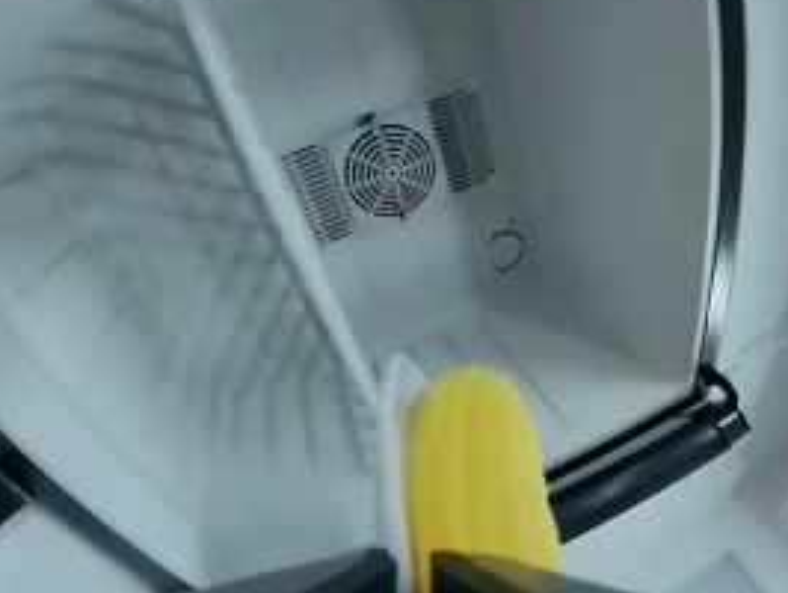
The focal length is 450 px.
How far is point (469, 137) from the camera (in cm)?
37.3
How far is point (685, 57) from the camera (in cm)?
19.5
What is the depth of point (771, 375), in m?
1.69
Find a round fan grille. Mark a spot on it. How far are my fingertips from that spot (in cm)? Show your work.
Where the fingertips would meet: pixel (451, 540), depth ≈ 11.0 cm
Round fan grille: pixel (386, 164), depth ≈ 35.5 cm
Forward = object depth − fingertip depth = 35.5 − 11.0 = 24.5 cm
Right of the fingertips ≈ -3.7 cm
Down from the fingertips ≈ -19.4 cm
Distance = √(forward² + right² + down²) = √(24.5² + (-3.7)² + (-19.4)²) = 31.5 cm
